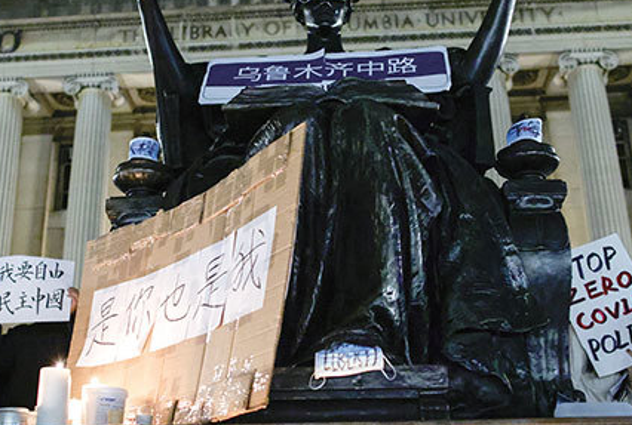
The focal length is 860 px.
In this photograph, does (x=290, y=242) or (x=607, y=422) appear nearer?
(x=607, y=422)

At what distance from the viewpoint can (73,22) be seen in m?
26.8

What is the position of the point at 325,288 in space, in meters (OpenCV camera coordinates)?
(0.04, 0.33, 3.83)

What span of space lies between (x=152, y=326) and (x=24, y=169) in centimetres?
2667

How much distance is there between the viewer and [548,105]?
29081 millimetres

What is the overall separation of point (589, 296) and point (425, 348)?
2860mm

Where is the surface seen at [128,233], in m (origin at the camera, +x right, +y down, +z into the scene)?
(-0.97, 0.11, 4.42)

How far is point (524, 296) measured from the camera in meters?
3.92

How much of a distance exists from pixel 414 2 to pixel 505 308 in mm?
23546

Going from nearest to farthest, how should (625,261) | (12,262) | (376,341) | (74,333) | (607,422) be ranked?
(607,422) → (376,341) → (74,333) → (625,261) → (12,262)

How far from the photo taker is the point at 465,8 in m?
26.3

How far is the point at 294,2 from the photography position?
5684 millimetres

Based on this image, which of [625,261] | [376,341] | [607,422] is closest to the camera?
[607,422]

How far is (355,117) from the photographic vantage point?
411 centimetres

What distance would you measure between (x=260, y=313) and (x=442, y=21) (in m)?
24.1

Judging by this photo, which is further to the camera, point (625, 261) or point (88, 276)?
point (625, 261)

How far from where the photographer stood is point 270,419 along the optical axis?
3259mm

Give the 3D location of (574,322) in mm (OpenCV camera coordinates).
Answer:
(1796, 763, 6102)

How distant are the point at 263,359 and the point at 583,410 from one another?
1.33 meters

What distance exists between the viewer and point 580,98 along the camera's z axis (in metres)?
25.3

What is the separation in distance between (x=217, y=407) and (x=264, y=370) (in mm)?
254

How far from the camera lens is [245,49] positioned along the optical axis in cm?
2617

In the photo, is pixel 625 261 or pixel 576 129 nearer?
pixel 625 261
